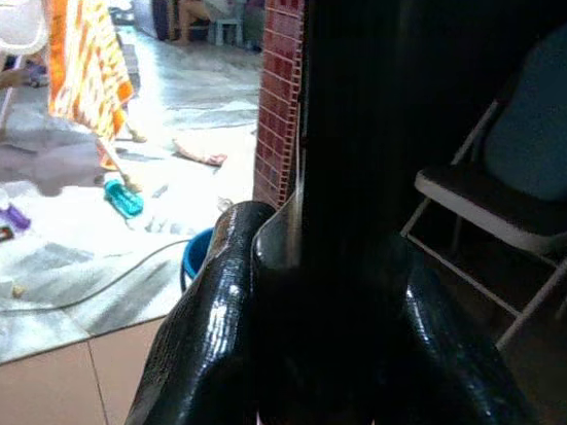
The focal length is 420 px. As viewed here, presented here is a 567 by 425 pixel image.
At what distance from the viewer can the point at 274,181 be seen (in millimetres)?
1193

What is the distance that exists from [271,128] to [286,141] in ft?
0.266

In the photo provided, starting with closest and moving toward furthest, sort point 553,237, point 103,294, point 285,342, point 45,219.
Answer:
1. point 285,342
2. point 553,237
3. point 103,294
4. point 45,219

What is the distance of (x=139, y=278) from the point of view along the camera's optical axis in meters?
1.243

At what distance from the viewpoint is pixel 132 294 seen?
46.61 inches

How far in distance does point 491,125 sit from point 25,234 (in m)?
1.483

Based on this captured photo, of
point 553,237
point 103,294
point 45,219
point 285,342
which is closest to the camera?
point 285,342

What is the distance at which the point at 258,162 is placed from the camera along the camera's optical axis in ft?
4.113

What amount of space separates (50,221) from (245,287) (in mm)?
1567

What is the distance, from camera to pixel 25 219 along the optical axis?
4.604 ft

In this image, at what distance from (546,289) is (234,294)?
1.145 m

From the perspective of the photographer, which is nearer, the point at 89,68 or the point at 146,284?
the point at 146,284

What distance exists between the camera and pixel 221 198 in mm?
1556

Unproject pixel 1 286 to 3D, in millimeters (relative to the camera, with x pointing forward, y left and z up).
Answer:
(1154, 784, -206)

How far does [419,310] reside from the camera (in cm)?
6.3

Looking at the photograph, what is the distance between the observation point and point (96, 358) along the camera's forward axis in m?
1.003

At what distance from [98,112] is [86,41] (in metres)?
0.242

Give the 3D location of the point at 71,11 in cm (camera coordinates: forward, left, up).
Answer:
(136.3, 68.9, 65.3)

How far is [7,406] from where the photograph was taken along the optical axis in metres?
0.883

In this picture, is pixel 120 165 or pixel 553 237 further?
pixel 120 165

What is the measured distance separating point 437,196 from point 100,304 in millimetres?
941

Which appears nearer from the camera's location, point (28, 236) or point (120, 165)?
point (28, 236)

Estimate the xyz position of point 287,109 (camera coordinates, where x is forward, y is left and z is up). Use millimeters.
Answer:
(1059, -9, 258)
